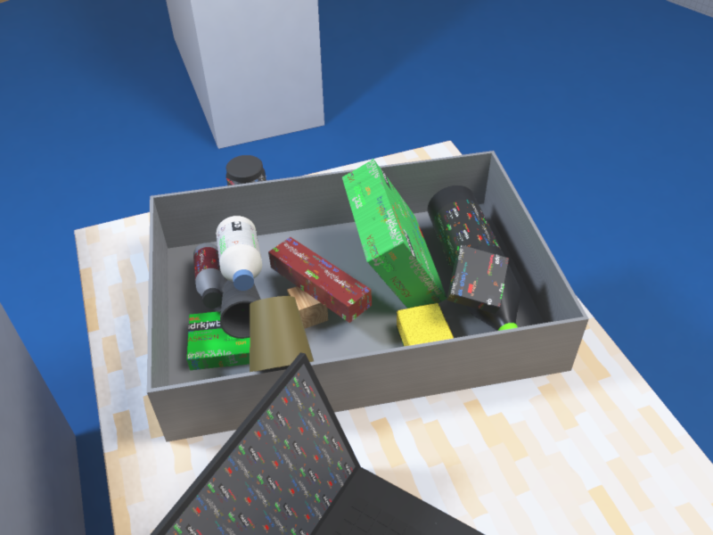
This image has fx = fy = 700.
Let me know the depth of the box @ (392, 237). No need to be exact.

about 1.0 m

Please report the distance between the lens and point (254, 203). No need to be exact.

about 1.2 m

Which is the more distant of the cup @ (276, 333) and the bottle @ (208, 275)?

the bottle

